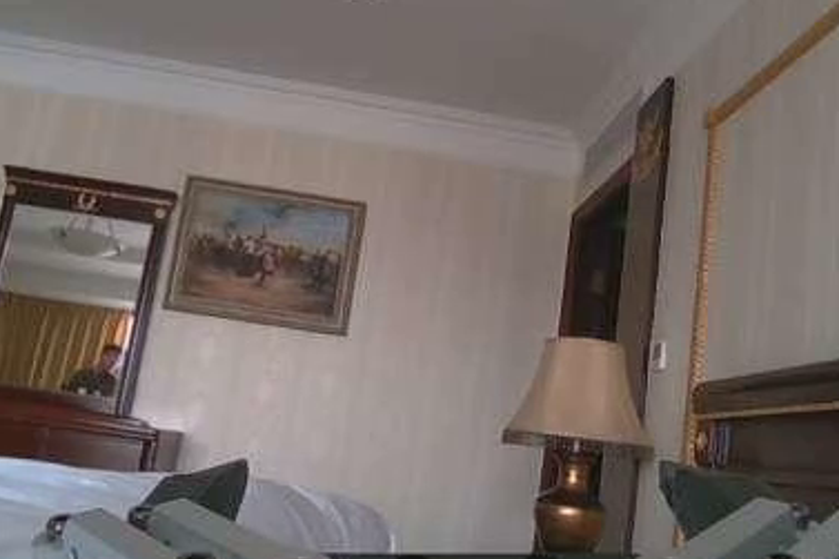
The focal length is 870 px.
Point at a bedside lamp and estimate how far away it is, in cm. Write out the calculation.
Position in the image: (579, 404)
Endpoints: (547, 342), (603, 528)
Span in pixels = sqrt((603 - 547)^2 + (528 - 342)^2) = 194 px
Physical span ≈ 52.7 cm
Depth = focal length * physical span / span in pixels = 870 * 52.7 / 194 = 236.3 cm
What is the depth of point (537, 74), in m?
3.439
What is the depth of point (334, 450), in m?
3.592
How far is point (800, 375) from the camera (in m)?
1.597
